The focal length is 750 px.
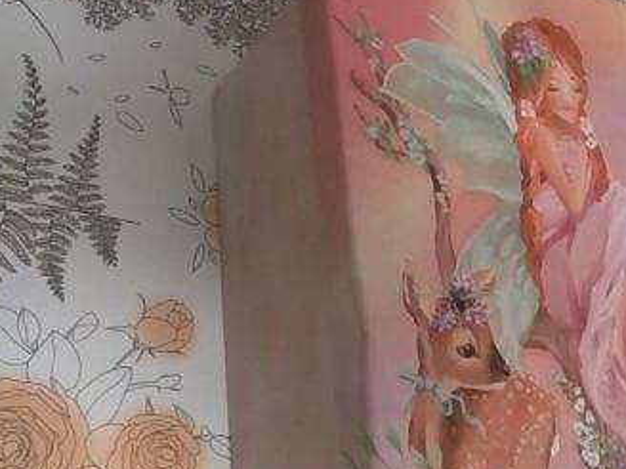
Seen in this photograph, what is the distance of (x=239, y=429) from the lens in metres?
0.225

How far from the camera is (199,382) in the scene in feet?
0.764

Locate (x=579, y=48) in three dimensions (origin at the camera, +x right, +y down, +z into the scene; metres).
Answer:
(0.080, -0.055, 0.227)

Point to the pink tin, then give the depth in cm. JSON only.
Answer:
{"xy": [539, 262], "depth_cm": 19.7}

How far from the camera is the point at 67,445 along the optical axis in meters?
0.210

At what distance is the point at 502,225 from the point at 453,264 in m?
0.021

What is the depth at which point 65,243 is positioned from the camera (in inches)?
8.86

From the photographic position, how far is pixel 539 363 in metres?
0.188

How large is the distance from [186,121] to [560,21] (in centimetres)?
12.3

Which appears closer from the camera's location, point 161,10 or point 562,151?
point 562,151

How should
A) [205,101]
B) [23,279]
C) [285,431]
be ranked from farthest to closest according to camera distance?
[205,101]
[23,279]
[285,431]

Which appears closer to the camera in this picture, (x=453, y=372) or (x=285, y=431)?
(x=453, y=372)

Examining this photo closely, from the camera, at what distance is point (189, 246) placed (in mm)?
244

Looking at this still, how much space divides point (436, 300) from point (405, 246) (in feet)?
0.048

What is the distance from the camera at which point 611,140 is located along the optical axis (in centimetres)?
22.4

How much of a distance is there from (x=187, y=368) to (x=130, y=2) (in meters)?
0.126

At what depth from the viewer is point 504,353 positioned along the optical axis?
7.21 inches

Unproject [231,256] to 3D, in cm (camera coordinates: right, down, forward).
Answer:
(-2.6, 0.7, 23.9)
